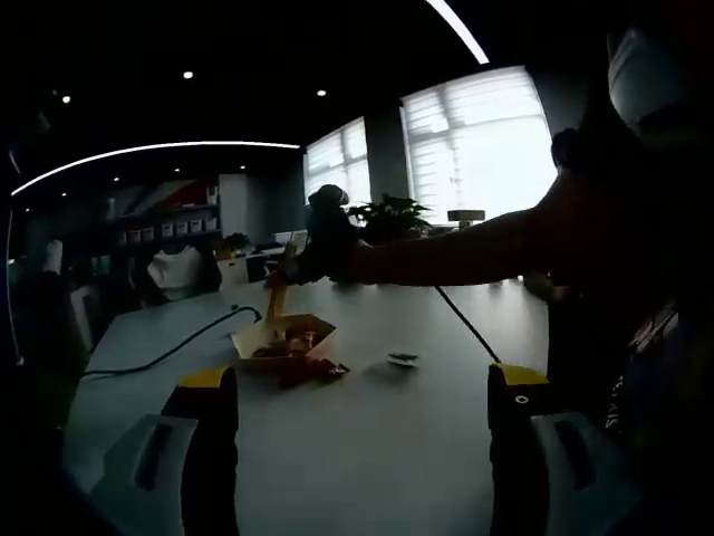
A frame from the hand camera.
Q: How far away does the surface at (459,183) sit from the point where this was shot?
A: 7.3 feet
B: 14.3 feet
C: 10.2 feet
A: A
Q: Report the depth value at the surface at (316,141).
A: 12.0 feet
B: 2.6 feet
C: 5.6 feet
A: A
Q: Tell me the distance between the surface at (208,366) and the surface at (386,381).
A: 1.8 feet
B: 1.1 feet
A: B
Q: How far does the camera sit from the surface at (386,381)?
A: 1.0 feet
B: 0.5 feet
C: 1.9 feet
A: A
